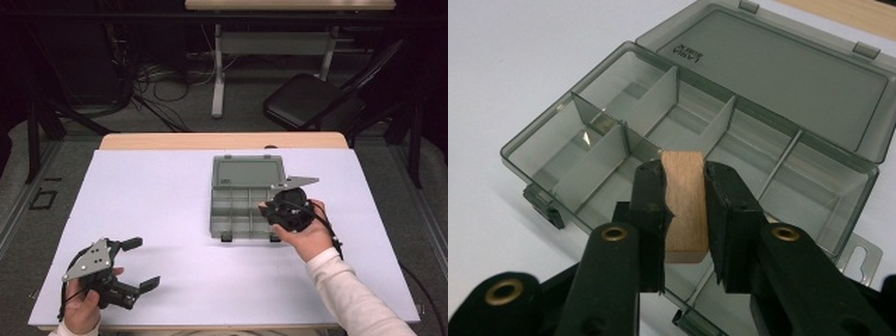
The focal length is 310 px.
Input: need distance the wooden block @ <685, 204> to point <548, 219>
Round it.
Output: 13 cm
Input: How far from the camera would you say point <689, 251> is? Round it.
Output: 9 cm
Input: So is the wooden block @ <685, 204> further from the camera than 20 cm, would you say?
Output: No
